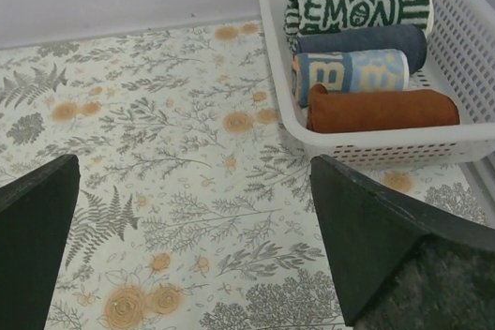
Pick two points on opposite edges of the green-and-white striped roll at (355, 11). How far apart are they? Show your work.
Actual span ≈ 19.7 cm
Endpoints: (285, 18), (433, 4)
Span in pixels = √((433 − 285)² + (18 − 4)²) = 149 px
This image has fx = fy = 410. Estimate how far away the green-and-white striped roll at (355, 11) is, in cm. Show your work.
Distance = focal length × actual span / span in pixels = 410 × 19.7 / 149 = 54.2 cm
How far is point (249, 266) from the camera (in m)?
0.413
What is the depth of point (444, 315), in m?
0.069
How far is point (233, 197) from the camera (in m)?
0.470
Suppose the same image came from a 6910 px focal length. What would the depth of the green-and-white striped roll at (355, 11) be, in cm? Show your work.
Distance = focal length × actual span / span in pixels = 6910 × 19.7 / 149 = 913.6 cm
